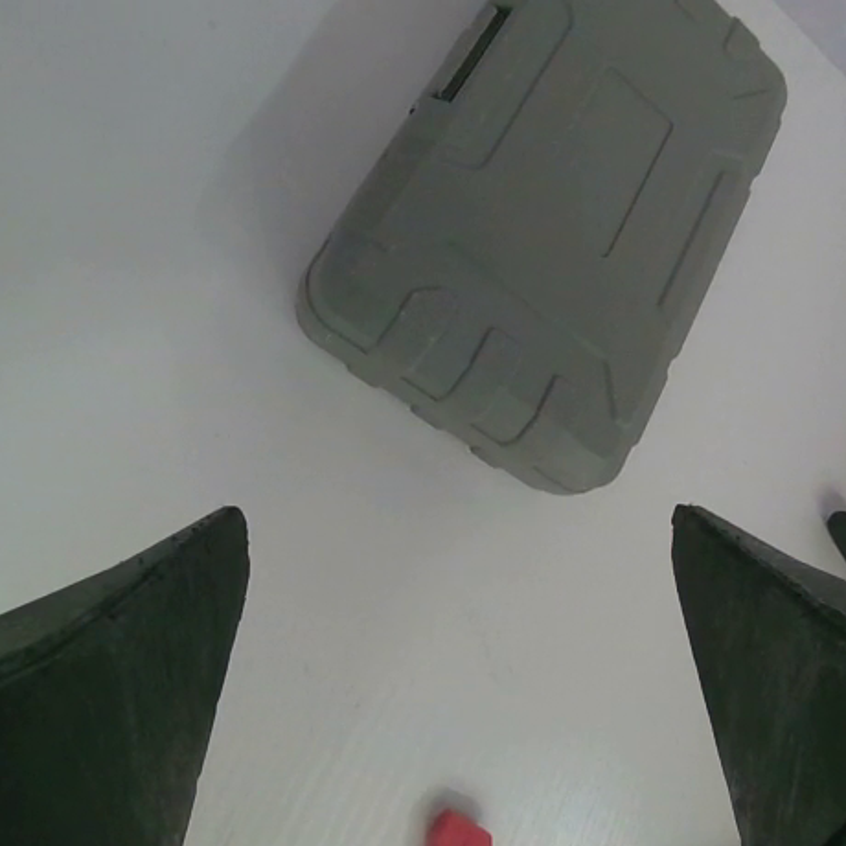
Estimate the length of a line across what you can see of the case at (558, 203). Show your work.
True size ≈ 11.8 cm
Endpoints: (412, 110), (703, 297)
Size in pixels = √((703 - 412)² + (297 - 110)²) = 346 px
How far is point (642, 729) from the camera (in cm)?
28.2
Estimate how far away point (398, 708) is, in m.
0.242
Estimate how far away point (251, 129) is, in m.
0.241
